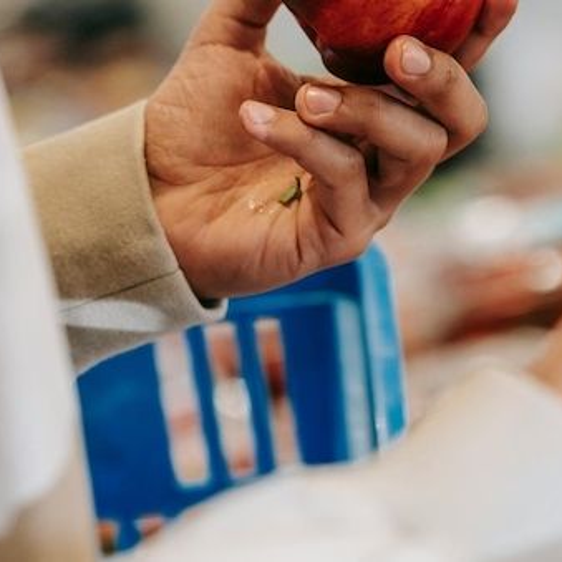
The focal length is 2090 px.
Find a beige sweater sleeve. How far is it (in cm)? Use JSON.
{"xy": [108, 239], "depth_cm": 92.9}
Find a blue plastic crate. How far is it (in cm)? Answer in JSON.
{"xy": [315, 392], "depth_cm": 114.2}
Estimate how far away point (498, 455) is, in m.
0.684
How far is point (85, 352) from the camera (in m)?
0.956
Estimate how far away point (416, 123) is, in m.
0.838
